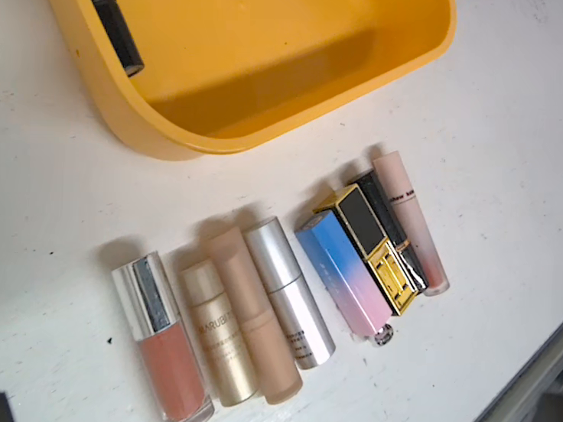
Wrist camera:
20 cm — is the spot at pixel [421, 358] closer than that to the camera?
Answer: no
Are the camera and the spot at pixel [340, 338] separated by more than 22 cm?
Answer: yes
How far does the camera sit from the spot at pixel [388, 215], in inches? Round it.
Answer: about 13 in
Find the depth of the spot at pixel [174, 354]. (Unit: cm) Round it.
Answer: about 24 cm
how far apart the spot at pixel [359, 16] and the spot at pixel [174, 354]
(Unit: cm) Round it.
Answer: about 25 cm
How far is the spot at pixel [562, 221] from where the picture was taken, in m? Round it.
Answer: about 0.47 m
